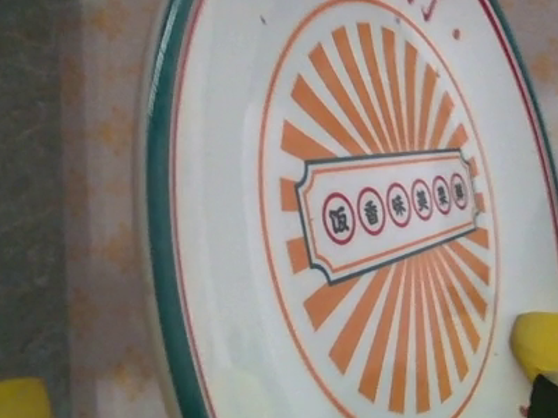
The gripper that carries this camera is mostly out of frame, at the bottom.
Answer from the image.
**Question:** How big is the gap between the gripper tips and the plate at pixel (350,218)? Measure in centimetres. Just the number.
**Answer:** 4.5

